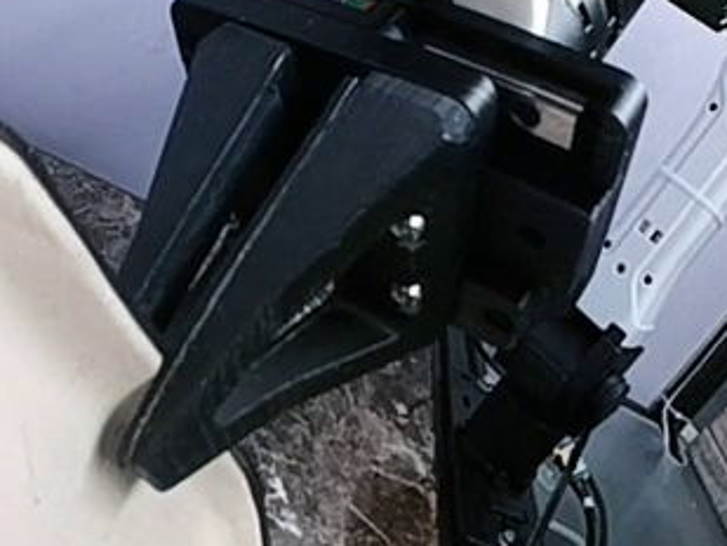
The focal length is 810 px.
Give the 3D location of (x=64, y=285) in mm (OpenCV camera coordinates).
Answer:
(-36, 1, 94)

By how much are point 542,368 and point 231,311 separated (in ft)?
1.315

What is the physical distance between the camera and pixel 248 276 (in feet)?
0.434

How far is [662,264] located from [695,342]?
339mm

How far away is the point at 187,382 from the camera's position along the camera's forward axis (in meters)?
0.128

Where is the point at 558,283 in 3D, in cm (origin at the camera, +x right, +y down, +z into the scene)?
(4.1, 0.2, 16.8)

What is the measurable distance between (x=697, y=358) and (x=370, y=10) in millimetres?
713

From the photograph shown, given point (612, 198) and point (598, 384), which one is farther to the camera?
point (598, 384)

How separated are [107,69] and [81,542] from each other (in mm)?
638

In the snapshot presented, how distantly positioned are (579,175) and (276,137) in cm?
5.8

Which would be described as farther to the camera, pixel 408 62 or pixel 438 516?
pixel 438 516

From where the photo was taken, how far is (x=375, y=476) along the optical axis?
50.9 centimetres

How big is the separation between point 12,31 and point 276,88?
625 millimetres

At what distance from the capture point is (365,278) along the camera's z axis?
16.3 cm

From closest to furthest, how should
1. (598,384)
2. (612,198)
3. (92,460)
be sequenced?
(92,460) → (612,198) → (598,384)

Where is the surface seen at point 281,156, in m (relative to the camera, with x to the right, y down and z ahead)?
(-0.016, -0.022, 0.154)

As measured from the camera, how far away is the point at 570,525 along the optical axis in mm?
563

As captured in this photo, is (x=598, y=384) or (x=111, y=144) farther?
(x=111, y=144)

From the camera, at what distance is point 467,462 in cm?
55.6

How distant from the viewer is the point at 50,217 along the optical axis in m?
0.086

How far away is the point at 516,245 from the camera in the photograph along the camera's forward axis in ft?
0.546

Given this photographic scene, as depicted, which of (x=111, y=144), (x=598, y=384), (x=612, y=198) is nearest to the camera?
(x=612, y=198)

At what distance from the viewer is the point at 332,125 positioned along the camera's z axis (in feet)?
0.450
